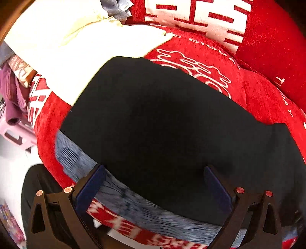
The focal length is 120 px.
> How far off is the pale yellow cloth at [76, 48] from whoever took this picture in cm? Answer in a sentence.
From the lens, the pale yellow cloth at [76, 48] is about 19.9 cm away.
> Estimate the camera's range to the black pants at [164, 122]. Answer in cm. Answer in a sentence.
The photo places the black pants at [164, 122] at a depth of 11.0 cm.
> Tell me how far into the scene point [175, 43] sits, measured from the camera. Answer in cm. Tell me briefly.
Point [175, 43] has a depth from the camera of 22.2 cm.
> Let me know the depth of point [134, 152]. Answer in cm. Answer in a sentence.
Relative to the camera, point [134, 152] sits at a depth of 10.3 cm.
